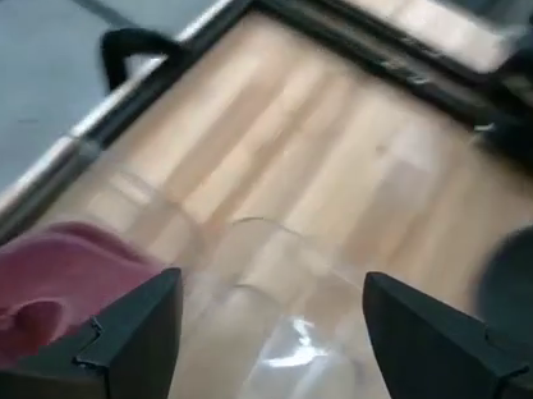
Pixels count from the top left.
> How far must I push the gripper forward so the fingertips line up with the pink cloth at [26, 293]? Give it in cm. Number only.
16.6
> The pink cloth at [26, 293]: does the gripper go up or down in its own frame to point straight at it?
down
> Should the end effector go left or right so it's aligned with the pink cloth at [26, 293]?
left
